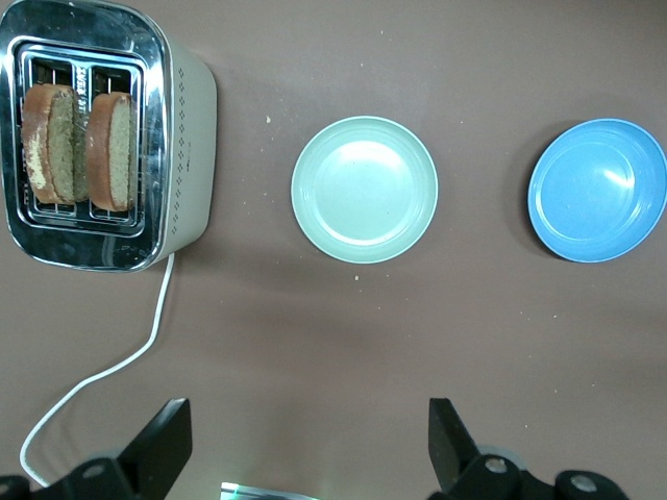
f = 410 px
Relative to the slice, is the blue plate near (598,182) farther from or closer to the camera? farther
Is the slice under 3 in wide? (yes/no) yes
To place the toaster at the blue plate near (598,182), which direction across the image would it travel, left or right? right
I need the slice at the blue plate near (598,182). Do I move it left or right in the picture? right
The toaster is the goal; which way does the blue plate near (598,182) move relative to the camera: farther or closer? closer
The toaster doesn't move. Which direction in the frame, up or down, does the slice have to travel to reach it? up
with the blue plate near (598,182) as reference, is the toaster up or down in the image up
